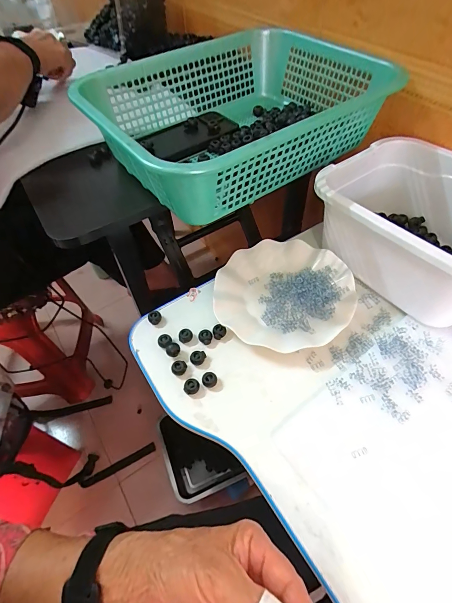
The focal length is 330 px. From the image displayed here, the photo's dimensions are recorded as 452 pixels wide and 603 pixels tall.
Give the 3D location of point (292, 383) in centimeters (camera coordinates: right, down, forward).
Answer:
(7.8, 9.7, 38.5)

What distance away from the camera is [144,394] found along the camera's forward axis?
3.501 feet

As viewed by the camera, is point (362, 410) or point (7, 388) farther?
point (7, 388)

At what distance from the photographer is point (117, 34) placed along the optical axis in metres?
0.762

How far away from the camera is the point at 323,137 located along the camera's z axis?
0.419 meters

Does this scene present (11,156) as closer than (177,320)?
No

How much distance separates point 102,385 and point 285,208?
2.626ft

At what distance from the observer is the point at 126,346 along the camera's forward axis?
3.858ft

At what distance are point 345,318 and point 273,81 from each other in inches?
18.55

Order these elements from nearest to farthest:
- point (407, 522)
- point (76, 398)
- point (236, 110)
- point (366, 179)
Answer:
point (407, 522)
point (366, 179)
point (236, 110)
point (76, 398)

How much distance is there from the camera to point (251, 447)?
346 mm

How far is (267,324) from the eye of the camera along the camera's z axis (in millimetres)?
431

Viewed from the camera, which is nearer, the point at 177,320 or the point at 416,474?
the point at 416,474

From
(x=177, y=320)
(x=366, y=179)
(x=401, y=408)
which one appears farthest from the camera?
(x=366, y=179)

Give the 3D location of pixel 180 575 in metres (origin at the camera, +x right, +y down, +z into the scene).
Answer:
(-0.030, 0.181, 0.217)

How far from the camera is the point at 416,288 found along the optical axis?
0.411 meters

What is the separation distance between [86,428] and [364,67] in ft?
3.644

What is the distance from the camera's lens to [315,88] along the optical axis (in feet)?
1.863

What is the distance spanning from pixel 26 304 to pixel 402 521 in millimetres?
813

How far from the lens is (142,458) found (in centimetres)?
95.4

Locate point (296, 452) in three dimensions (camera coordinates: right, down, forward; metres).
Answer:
(0.074, 0.157, 0.341)

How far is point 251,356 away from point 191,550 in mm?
214

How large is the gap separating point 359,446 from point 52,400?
974 mm
